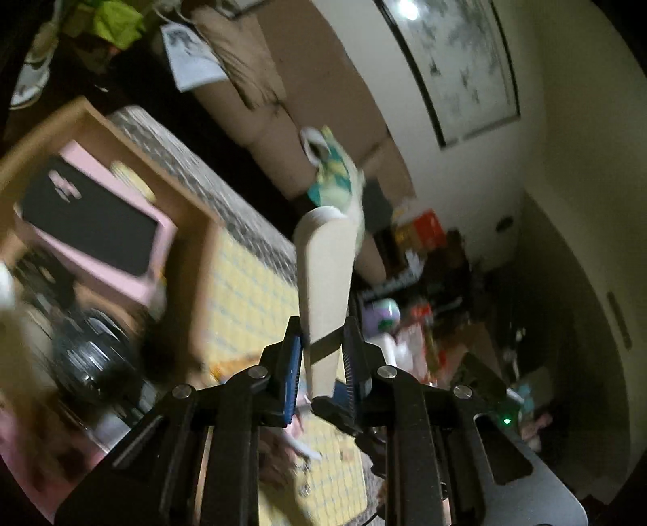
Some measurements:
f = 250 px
[request] whats closer to the camera the open cardboard box seen at [202, 226] or the long beige nail file seen at [324, 279]
[A] the open cardboard box [B] the long beige nail file
[reply] [B] the long beige nail file
[request] Determine the distance from the long beige nail file seen at [324, 279] to the open cardboard box seen at [202, 226].
[A] 0.39 meters [B] 0.65 meters [C] 1.07 meters [D] 0.24 meters
[reply] [D] 0.24 meters
[request] Less than 3 meters from the camera: is that where the spot at pixel [303, 73] is?
[A] No [B] Yes
[reply] [B] Yes
[request] Which is nearer in depth, the spot at pixel [323, 85] or the spot at pixel [379, 138]?
[A] the spot at pixel [323, 85] [B] the spot at pixel [379, 138]
[reply] [A] the spot at pixel [323, 85]
[request] Looking at this photo, what's the depth of the spot at pixel [385, 276]?
[A] 3.48 meters [B] 1.72 meters [C] 0.85 meters
[reply] [B] 1.72 meters
